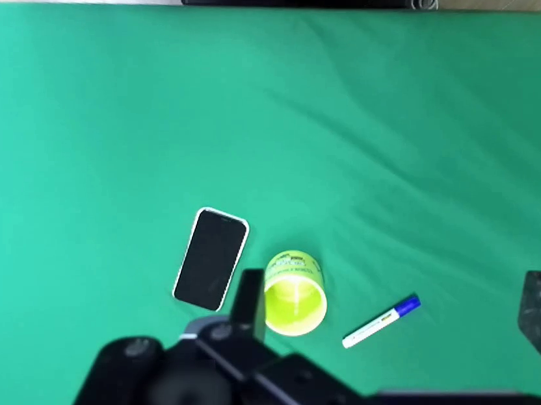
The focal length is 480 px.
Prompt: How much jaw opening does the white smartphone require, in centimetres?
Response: 7.4

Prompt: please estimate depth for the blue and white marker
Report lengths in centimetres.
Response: 71.0

